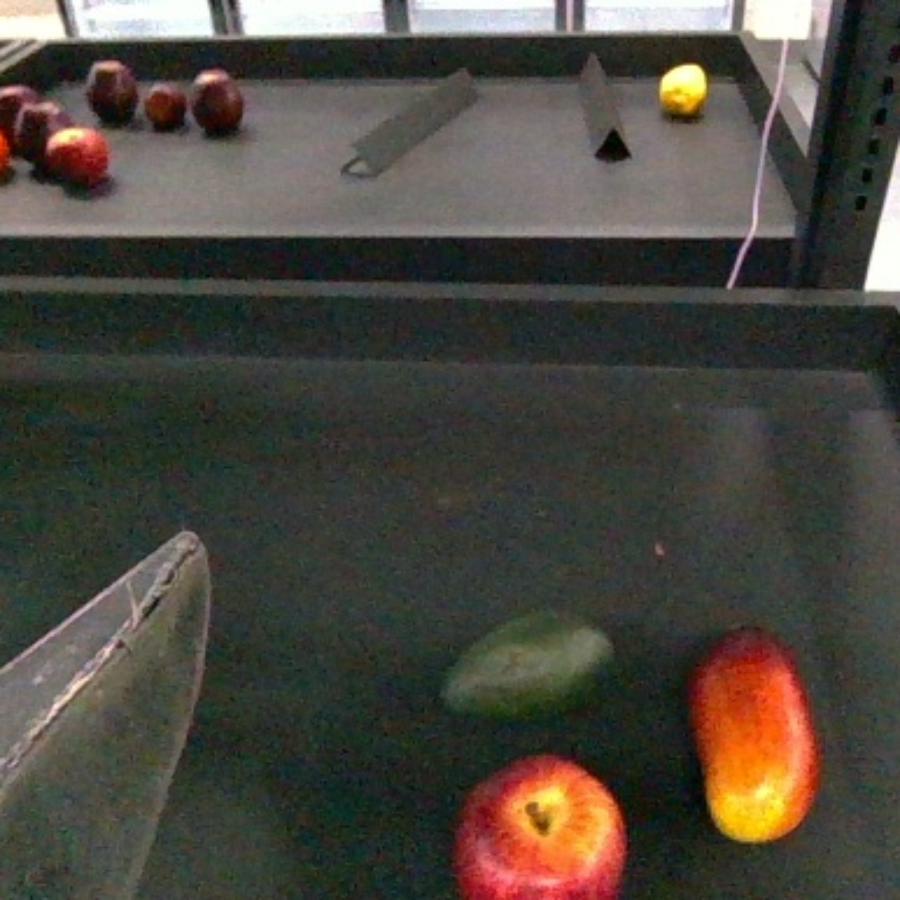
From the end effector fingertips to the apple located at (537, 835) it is 36.5 cm.
